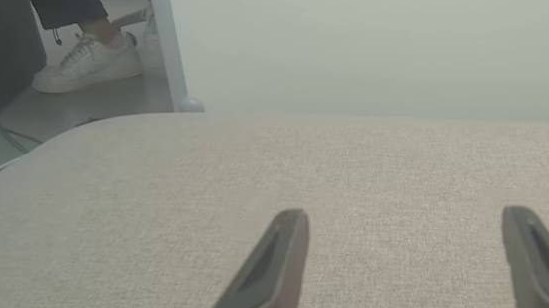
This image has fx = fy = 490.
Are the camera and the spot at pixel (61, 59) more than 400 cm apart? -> No
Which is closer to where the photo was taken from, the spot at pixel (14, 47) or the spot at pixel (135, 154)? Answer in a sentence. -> When the spot at pixel (14, 47) and the spot at pixel (135, 154) are compared by distance to the camera, the closer is the spot at pixel (135, 154).
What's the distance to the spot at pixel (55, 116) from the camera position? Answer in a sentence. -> As far as I can tell, the spot at pixel (55, 116) is 156.7 cm from the camera.
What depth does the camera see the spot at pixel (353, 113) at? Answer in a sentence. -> The spot at pixel (353, 113) sits 79.9 cm from the camera.
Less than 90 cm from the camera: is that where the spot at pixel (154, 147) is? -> Yes
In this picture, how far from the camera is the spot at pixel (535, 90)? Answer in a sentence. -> The camera sees the spot at pixel (535, 90) at a depth of 69.7 cm.
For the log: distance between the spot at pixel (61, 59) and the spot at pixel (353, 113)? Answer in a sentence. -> The real-world distance between the spot at pixel (61, 59) and the spot at pixel (353, 113) is approximately 118.9 cm.
